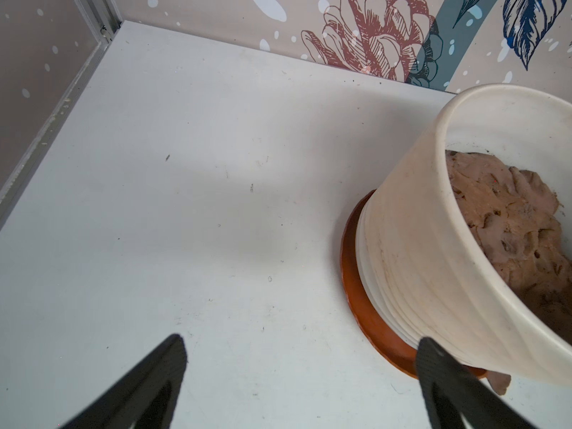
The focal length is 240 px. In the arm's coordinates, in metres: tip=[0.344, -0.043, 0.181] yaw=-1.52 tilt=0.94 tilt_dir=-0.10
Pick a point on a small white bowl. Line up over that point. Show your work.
Small white bowl: at (439, 294)
Going straight down, the gripper lands at: (271, 339)
Offset right in the picture ≈ 0.094 m
Offset up in the picture ≈ 0.025 m
Picture right, in the arm's axes = (cos(yaw), sin(yaw)) = (cos(-1.52), sin(-1.52)) = (0.051, -0.999)
Picture up, in the arm's axes = (-sin(yaw), cos(yaw)) = (0.999, 0.051)
Move = offset right * picture right + offset up * picture up = 0.094 * (0.051, -0.999) + 0.025 * (0.999, 0.051) = (0.030, -0.093) m
New position = tip + move = (0.344, -0.043) + (0.030, -0.093) = (0.374, -0.136) m
Length of the move = sqrt(0.030^2 + (-0.093)^2) = 0.098 m
Lined up to begin with (within 0.02 m)? 0.098 >= 0.02, so no
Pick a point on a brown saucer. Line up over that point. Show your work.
Brown saucer: at (394, 349)
Going straight down, the gripper lands at: (271, 339)
Offset right in the picture ≈ 0.125 m
Offset up in the picture ≈ -0.009 m
Picture right, in the arm's axes = (cos(yaw), sin(yaw)) = (cos(-1.52), sin(-1.52)) = (0.051, -0.999)
Picture up, in the arm's axes = (-sin(yaw), cos(yaw)) = (0.999, 0.051)
Move = offset right * picture right + offset up * picture up = 0.125 * (0.051, -0.999) + (-0.009) * (0.999, 0.051) = (-0.003, -0.125) m
New position = tip + move = (0.344, -0.043) + (-0.003, -0.125) = (0.341, -0.168) m
Length of the move = sqrt((-0.003)^2 + (-0.125)^2) = 0.125 m
Lined up to begin with (within 0.02 m)? 0.125 >= 0.02, so no
